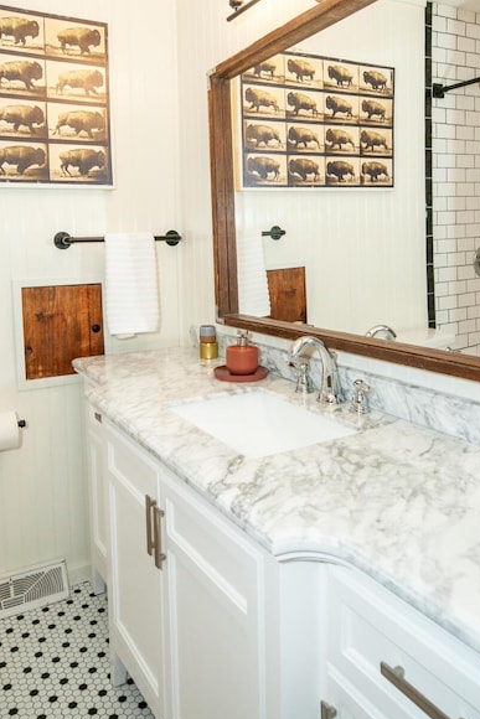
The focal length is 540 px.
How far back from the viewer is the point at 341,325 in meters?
1.49

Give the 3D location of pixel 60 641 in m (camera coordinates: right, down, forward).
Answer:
(-0.62, 0.95, 1.98)

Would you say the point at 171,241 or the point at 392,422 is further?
the point at 171,241

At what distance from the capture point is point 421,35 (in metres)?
1.15

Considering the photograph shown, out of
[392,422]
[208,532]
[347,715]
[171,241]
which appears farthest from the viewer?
[171,241]

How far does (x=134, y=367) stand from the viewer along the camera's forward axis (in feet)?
6.23

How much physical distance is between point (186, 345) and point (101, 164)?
32.6 inches

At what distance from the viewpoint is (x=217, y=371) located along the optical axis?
5.85 feet

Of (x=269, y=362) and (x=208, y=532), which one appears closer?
(x=208, y=532)

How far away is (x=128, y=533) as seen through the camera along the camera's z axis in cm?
152

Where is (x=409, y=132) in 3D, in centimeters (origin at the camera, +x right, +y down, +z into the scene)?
(40, -54, 123)

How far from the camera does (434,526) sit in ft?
2.83

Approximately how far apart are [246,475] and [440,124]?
854 mm

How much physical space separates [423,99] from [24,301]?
1500 mm

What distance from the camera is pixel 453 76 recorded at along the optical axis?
1.09 m

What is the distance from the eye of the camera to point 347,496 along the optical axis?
96cm

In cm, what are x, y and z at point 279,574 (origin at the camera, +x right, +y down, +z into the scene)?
(6, 33, 90)

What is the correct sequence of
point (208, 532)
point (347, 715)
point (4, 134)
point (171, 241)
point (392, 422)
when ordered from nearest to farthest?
point (347, 715), point (208, 532), point (392, 422), point (4, 134), point (171, 241)

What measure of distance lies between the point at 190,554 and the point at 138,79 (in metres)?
1.79

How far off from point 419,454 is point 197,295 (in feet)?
4.18

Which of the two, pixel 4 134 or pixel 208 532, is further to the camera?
pixel 4 134

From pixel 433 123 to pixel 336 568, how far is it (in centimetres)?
93

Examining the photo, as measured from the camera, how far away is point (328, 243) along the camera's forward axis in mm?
1526
